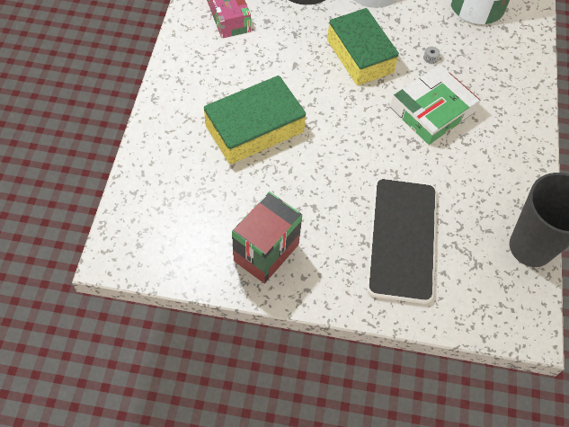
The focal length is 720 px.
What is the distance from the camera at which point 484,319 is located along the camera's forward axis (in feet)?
2.636

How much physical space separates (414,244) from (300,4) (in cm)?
40.7

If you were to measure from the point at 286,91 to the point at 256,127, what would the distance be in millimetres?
67

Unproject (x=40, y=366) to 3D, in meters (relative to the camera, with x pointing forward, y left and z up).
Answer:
(1.541, 0.520, -0.326)

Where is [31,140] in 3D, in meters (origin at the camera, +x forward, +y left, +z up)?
(1.819, 0.641, 0.184)

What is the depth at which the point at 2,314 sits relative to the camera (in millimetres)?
1594

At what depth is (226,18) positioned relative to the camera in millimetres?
961

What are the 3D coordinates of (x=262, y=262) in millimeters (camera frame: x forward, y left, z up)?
(769, 24, -52)

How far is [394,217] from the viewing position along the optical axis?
0.854 meters

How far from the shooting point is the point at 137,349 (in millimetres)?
1567

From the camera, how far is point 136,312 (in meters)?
1.608

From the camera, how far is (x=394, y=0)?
1.031 meters

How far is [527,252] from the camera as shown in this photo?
0.811 meters

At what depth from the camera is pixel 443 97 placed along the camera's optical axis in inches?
36.15
